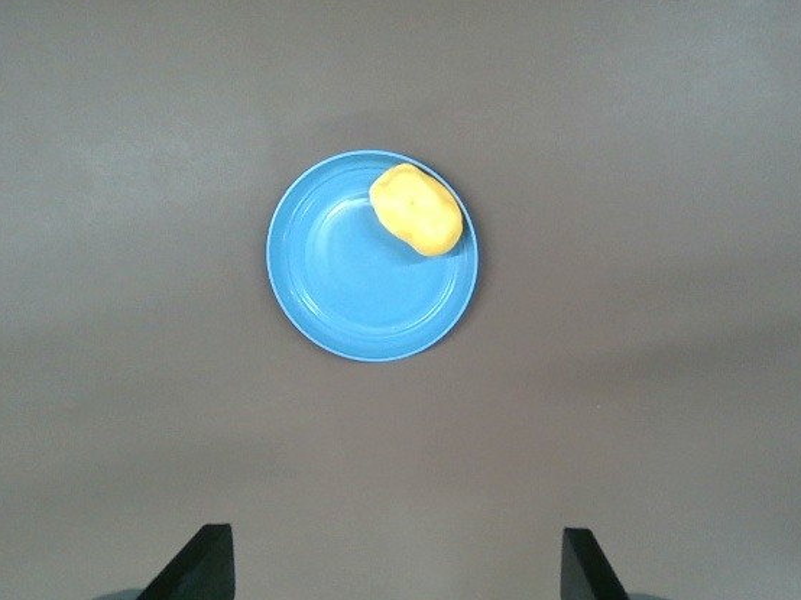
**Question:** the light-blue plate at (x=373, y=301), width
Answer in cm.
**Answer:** 20.3

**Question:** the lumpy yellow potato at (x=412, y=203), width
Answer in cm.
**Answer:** 6.2

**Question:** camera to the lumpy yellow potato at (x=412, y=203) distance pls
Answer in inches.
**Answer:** 19.1

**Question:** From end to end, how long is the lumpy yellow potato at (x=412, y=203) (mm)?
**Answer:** 87

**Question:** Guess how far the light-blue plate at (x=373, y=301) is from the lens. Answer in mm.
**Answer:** 557

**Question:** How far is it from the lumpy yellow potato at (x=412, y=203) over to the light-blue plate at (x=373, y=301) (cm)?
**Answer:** 11.6

